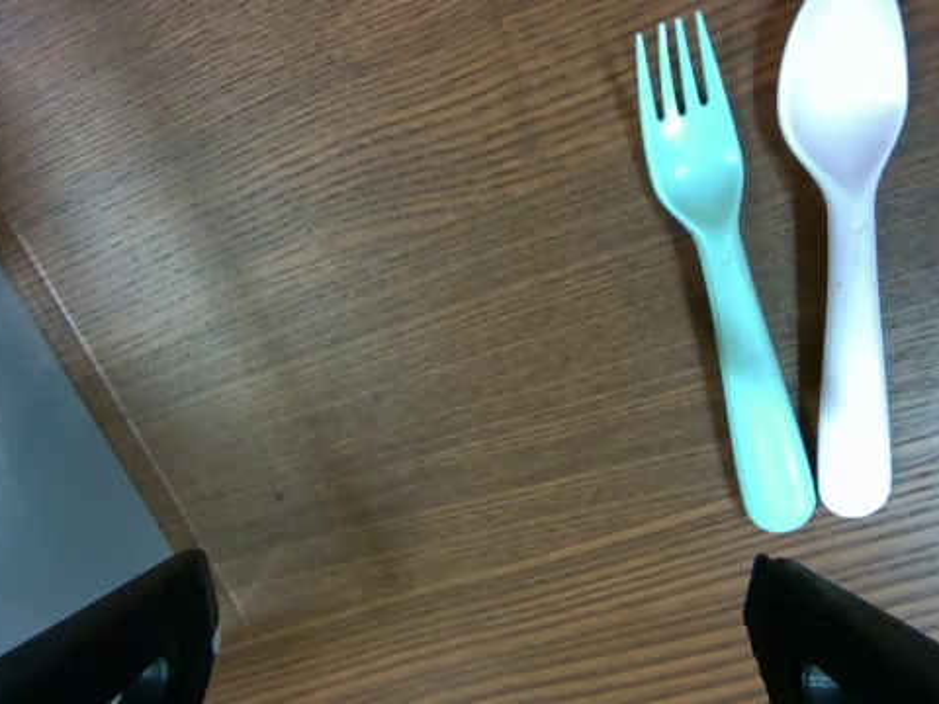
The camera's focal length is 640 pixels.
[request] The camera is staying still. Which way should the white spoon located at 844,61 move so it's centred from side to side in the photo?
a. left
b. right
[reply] a.
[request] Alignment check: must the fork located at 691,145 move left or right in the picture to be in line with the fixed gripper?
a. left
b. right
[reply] a.
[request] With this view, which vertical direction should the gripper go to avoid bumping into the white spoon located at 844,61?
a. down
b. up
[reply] a.
